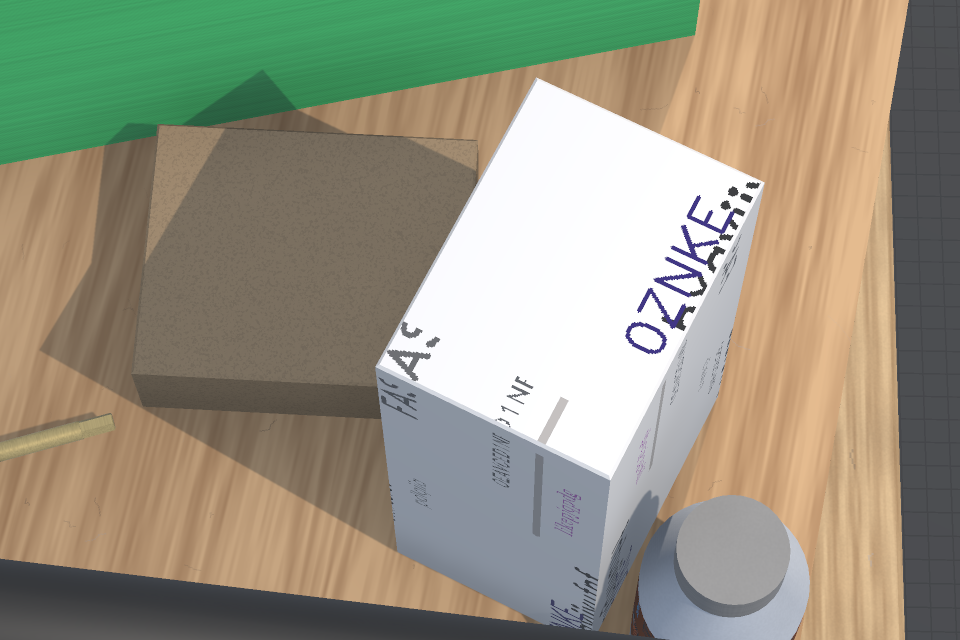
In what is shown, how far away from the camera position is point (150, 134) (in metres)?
0.908

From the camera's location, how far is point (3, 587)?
0.553 m

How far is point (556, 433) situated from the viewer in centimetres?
69.9

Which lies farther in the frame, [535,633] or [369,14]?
[369,14]

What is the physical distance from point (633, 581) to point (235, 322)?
0.141 meters

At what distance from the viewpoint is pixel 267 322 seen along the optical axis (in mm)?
854

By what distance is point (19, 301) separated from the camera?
891 mm

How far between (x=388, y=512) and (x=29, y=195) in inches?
6.06

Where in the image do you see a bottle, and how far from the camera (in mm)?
(722, 575), 755 mm

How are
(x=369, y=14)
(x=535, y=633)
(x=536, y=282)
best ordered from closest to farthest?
(x=535, y=633)
(x=536, y=282)
(x=369, y=14)

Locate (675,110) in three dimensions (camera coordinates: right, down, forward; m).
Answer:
(0.062, -0.066, 0.912)

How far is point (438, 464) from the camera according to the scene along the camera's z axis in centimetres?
75.6

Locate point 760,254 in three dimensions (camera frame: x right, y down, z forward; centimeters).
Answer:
(8.7, -2.0, 89.4)

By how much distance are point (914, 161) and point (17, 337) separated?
1005 millimetres

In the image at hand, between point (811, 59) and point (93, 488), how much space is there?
0.866 ft

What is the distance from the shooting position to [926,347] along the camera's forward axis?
5.753 ft

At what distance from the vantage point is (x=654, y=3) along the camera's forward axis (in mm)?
894

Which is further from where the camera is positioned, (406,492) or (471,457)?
(406,492)
